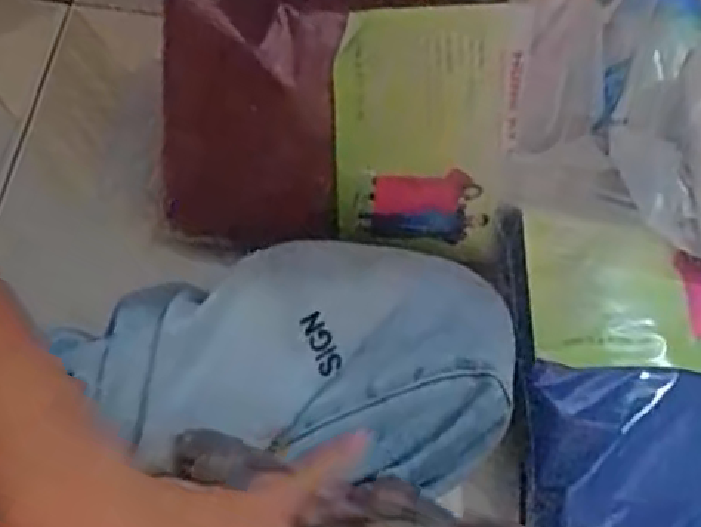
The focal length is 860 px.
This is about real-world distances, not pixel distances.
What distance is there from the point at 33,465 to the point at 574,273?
0.387 meters

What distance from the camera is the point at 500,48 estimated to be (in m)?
0.554

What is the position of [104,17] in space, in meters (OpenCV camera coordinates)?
(-0.207, -0.207, 0.718)

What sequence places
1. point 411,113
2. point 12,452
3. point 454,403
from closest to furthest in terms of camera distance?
point 12,452 < point 454,403 < point 411,113

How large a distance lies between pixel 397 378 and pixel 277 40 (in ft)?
0.788

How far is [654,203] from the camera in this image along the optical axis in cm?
57.8

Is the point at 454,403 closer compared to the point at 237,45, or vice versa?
the point at 454,403

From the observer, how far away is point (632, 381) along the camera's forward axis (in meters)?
0.529

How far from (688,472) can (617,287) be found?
12.3cm

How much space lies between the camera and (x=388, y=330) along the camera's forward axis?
0.496 metres

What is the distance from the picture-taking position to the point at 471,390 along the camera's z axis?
0.490 m

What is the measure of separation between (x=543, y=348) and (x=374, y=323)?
0.121m

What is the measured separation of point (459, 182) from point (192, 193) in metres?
0.190

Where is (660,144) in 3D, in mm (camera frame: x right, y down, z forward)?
(215, -83, 592)

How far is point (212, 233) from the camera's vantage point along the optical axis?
620 millimetres

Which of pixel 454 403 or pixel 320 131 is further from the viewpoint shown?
pixel 320 131

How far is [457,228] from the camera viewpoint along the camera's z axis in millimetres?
587

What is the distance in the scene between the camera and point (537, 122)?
585mm

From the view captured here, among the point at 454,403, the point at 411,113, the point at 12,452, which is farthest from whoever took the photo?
the point at 411,113

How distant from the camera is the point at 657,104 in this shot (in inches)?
24.21

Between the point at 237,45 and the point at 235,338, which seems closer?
the point at 235,338

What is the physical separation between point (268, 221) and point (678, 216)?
281 millimetres

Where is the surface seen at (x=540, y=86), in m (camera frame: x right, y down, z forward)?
(0.130, -0.121, 0.584)
